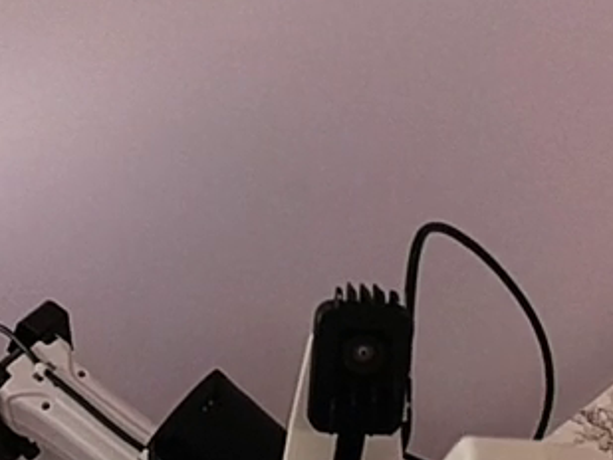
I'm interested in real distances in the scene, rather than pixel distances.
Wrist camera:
Input: Between the spot at pixel (64,70) and the spot at pixel (177,34), how far is it?
Output: 12.8 cm.
Input: Guess how far the spot at pixel (280,185) is from the lens.
Output: 72.0 cm.
Input: In this picture, how far from the camera is the spot at pixel (508,292)?
Output: 73.7 cm.
Input: Tell me which of the spot at pixel (64,70) and the spot at pixel (32,363) sits nearer to the lens.
Output: The spot at pixel (32,363).
Input: Now find how far the spot at pixel (46,326) is from the spot at pixel (32,363).
Output: 3.4 cm.
Input: Kindly provide the distance between the spot at pixel (508,292) and the spot at pixel (187,445).
Output: 50.8 cm.
